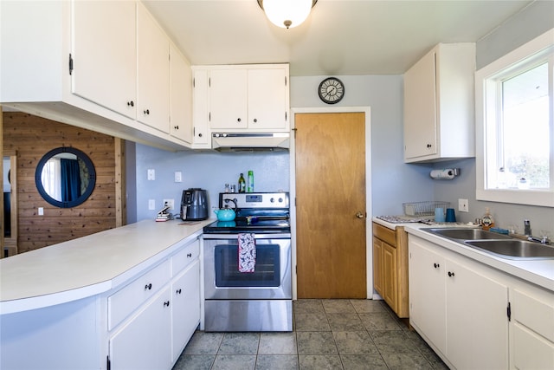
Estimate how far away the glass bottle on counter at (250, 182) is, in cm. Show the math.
Edges: (250, 170), (250, 192)
True size: about 23.8 cm
Size in pixels = 192 - 170 = 22 px
Focal length: about 240 px
Distance from the camera = focal length * true size / size in pixels = 240 * 23.8 / 22 = 259.6 cm
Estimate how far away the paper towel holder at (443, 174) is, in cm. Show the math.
Edges: (429, 175), (460, 173)
True size: about 28.4 cm
Size in pixels = sqrt((460 - 429)^2 + (175 - 173)^2) = 31 px
Distance from the camera = focal length * true size / size in pixels = 240 * 28.4 / 31 = 219.9 cm
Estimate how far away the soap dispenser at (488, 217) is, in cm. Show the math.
Edges: (486, 208), (493, 226)
True size: about 14.3 cm
Size in pixels = sqrt((493 - 486)^2 + (226 - 208)^2) = 19 px
Distance from the camera = focal length * true size / size in pixels = 240 * 14.3 / 19 = 180.6 cm
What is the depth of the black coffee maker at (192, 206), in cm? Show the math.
Edges: (194, 188), (194, 221)
True size: about 32.7 cm
Size in pixels = 221 - 188 = 33 px
Distance from the camera = focal length * true size / size in pixels = 240 * 32.7 / 33 = 237.8 cm
